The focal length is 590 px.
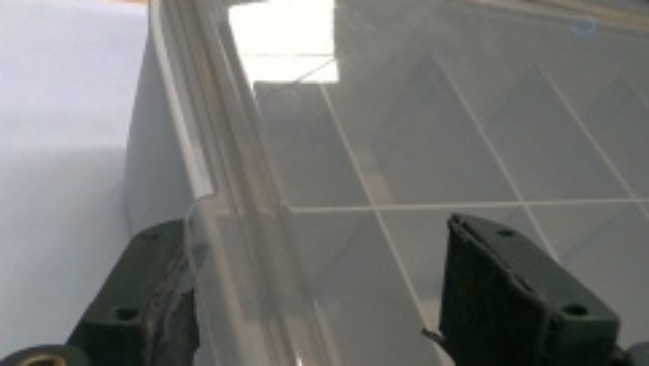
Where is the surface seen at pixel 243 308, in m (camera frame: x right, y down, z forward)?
(-0.012, 0.018, 0.084)

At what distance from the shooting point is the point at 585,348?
73mm

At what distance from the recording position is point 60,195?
0.641 ft

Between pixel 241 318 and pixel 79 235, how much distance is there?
12.7cm

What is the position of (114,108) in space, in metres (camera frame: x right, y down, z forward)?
(-0.085, -0.030, 0.230)

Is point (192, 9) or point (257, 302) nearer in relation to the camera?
point (257, 302)

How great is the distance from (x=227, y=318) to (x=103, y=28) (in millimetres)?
214

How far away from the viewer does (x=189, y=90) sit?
0.113m

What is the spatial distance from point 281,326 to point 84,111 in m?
0.172

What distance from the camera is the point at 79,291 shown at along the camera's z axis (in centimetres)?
17.6

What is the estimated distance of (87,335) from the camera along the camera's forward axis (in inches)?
2.63

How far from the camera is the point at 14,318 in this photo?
0.532 ft

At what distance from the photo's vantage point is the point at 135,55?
0.256m

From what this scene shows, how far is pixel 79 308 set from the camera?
0.565ft

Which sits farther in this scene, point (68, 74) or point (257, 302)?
point (68, 74)

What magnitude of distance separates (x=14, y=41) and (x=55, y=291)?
0.118m
